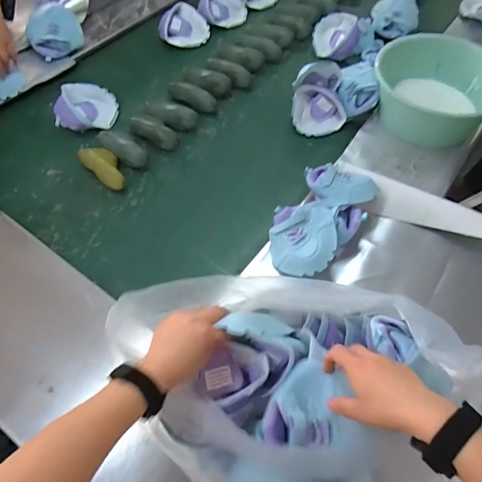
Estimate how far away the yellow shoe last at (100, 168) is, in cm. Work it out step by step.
Opposite edges: (79, 149), (122, 189)
True size ~ 13.2 cm
Size in pixels = sqrt((122 - 79)**2 + (189 - 149)**2) = 59 px
Focal length ~ 390 px
Depth = focal length * true size / size in pixels = 390 * 13.2 / 59 = 87.3 cm
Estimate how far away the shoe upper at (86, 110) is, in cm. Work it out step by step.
Opposite edges: (53, 107), (118, 107)
True size ~ 16.1 cm
Size in pixels = 118 - 53 = 65 px
Depth = focal length * true size / size in pixels = 390 * 16.1 / 65 = 96.6 cm
